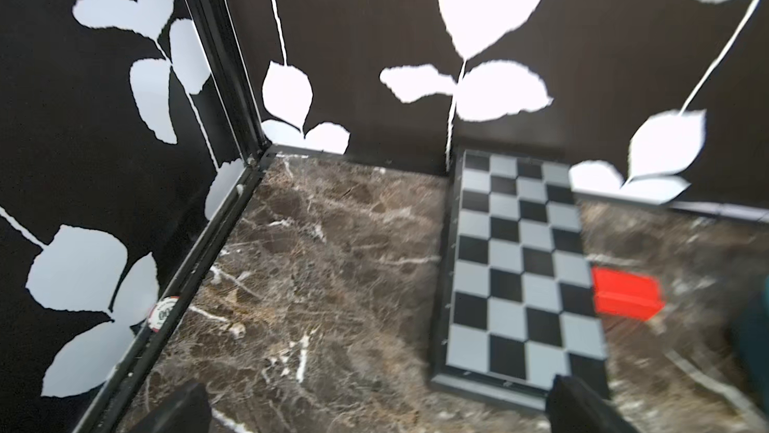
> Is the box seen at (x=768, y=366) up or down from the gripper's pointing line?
down
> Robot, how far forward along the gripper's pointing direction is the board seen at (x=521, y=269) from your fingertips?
approx. 0.213 m
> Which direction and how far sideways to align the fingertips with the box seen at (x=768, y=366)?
right: 0.321 m
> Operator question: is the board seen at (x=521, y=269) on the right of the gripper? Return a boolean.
true
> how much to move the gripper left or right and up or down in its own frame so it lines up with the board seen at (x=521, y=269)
right: 0.145 m, down: 0.128 m
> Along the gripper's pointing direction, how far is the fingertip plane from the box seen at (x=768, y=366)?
approx. 0.131 m
